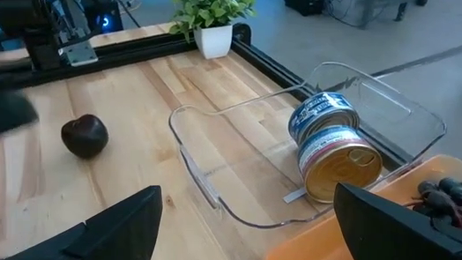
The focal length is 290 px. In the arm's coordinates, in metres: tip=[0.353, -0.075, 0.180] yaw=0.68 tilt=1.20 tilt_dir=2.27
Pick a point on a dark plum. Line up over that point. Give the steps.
Dark plum: at (84, 137)
Where the gripper would land: below the image
Gap right in the image ≈ -0.200 m
Gap up in the image ≈ 0.216 m
Image right, in the arm's axes = (cos(yaw), sin(yaw)) = (cos(0.68), sin(0.68)) = (0.778, 0.629)
Image up, in the arm's axes = (-sin(yaw), cos(yaw)) = (-0.629, 0.778)
Move = gap right · image right + gap up · image up = -0.200 · (0.778, 0.629) + 0.216 · (-0.629, 0.778) = (-0.291, 0.042) m
Goal = tip + move = (0.353, -0.075) + (-0.291, 0.042) = (0.062, -0.033) m
Distance to move = √((-0.291)² + 0.042²) = 0.294 m
Lined up already (within 0.02 m)? 0.294 ≥ 0.02, so no
